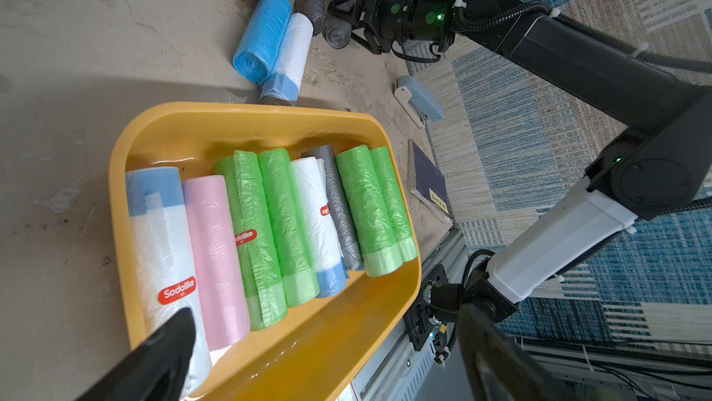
Prompt: In a depth map where nearer surfaces are rendered brighter, which of the grey plastic roll at (x=337, y=197) or the white roll at (x=166, y=272) would appear darker?
A) the grey plastic roll
B) the white roll
Response: A

Prompt: Is it accurate to tell a viewer of this photo that the green roll at (x=299, y=276) sits on the right side of the white roll at (x=166, y=272)?
A) no
B) yes
Response: B

Prompt: Loading items starting from the right side of the image, is the white roll at (x=166, y=272) loaded before or after the grey plastic roll at (x=337, y=197)?
A) after
B) before
Response: A

Prompt: Reading the image line by line, starting at the top like a page of text, which of the white roll at (x=166, y=272) or the grey plastic roll at (x=337, y=197) comes later?
A) the white roll
B) the grey plastic roll
Response: A

Prompt: If this photo were converted to a disparity image with closer points shown lighter, which would be lighter, the white roll at (x=166, y=272) or the grey plastic roll at (x=337, y=197)?
A) the grey plastic roll
B) the white roll
Response: B

Prompt: Sliding a ruler held flat across the picture from its top edge downward, which of the green roll at (x=299, y=276) or the grey plastic roll at (x=337, y=197) does the ruler reach first?
A) the green roll
B) the grey plastic roll
Response: B

